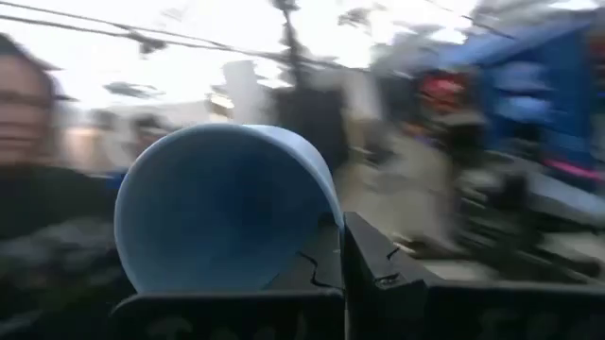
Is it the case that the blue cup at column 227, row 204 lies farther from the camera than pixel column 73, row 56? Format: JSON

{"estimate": false}

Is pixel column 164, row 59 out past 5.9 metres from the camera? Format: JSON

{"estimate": false}

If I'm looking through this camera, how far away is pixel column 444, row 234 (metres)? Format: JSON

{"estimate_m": 1.08}

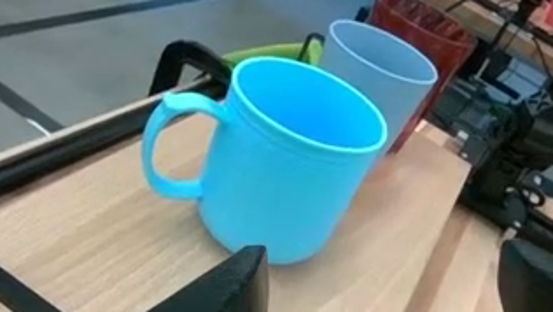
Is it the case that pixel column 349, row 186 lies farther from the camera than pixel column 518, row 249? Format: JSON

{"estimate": true}

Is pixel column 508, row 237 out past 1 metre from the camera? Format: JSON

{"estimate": false}

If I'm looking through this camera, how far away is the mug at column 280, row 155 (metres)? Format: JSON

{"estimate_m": 0.27}

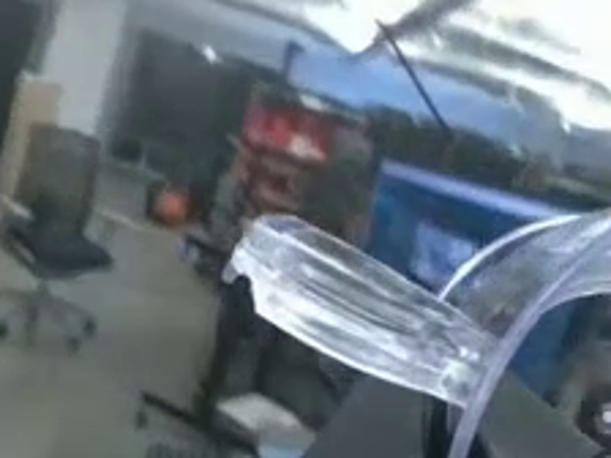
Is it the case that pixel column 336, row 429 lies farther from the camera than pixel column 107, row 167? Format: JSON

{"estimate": false}

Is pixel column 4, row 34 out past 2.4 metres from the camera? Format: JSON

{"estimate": true}

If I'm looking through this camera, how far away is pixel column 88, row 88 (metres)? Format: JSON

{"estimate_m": 4.97}

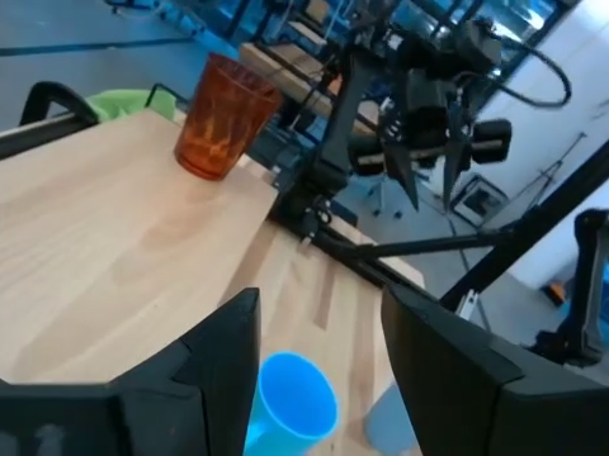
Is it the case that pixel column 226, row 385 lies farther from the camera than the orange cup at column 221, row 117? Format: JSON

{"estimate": false}

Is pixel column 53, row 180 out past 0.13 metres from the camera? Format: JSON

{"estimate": true}

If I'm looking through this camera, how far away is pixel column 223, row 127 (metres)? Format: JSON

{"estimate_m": 0.42}

